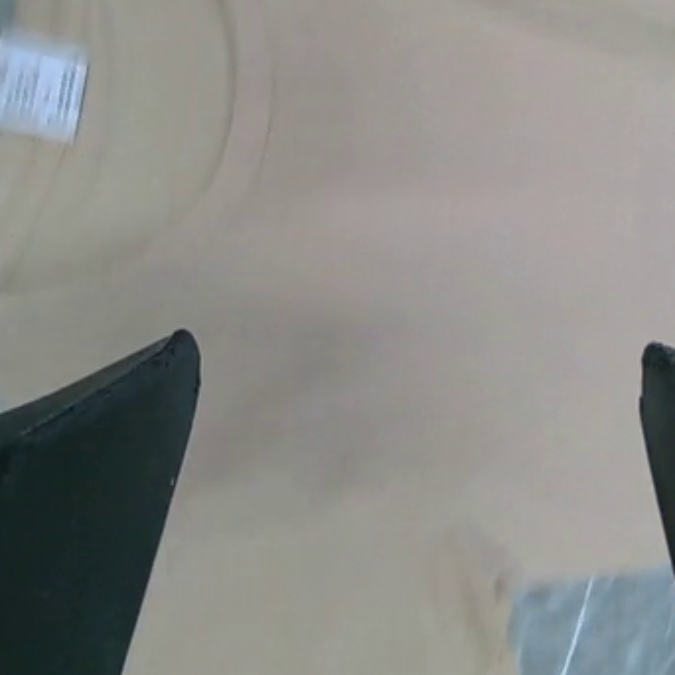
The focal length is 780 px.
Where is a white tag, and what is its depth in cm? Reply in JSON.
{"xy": [40, 74], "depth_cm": 29.2}
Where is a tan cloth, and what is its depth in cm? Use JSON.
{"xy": [447, 131], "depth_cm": 38.3}
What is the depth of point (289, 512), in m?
0.353
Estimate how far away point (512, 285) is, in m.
0.408
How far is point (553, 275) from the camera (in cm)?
42.2
